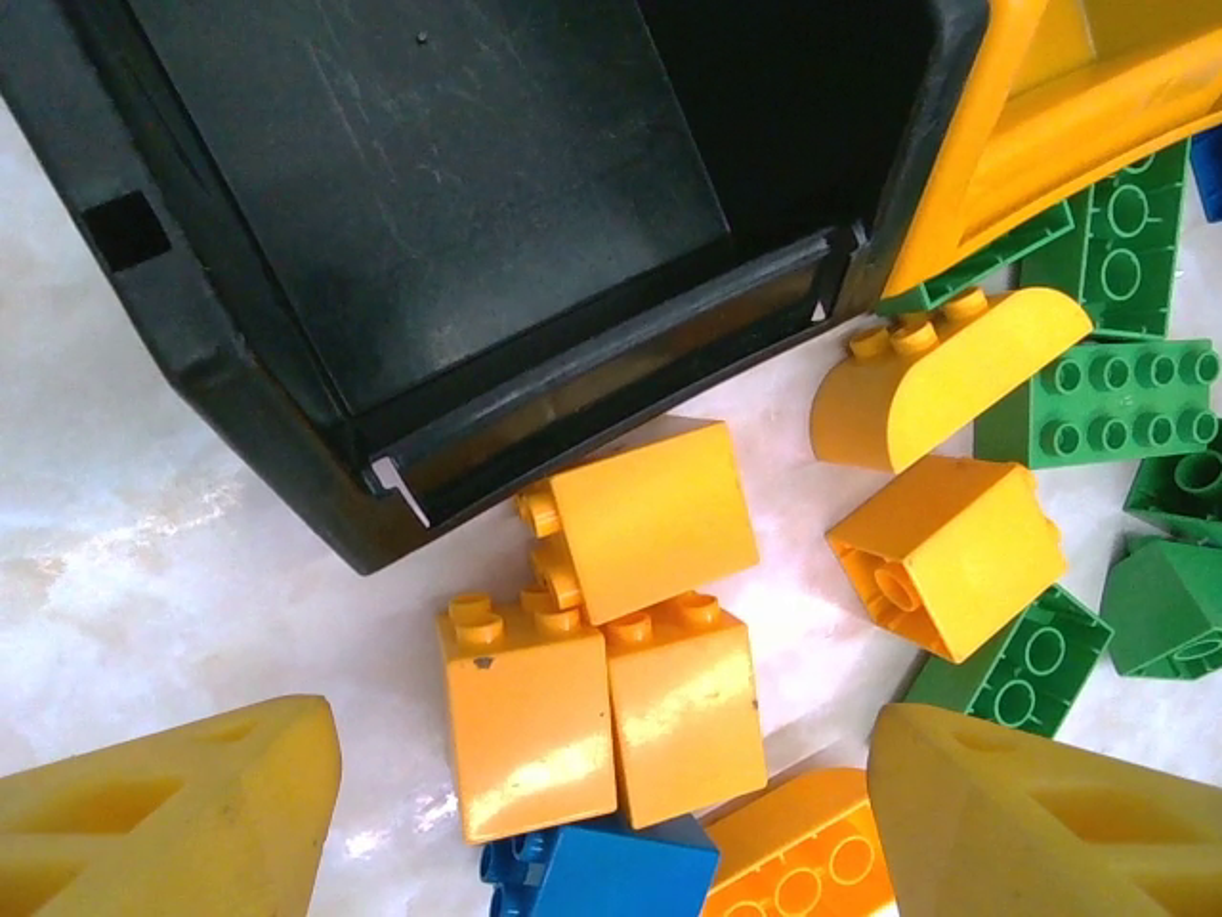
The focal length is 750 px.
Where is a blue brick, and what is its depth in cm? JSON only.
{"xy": [600, 868], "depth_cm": 15.6}
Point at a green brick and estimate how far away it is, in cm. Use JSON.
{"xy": [1114, 402], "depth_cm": 19.7}
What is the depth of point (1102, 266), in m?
0.192
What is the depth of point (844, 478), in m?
0.200
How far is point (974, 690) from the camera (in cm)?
18.9
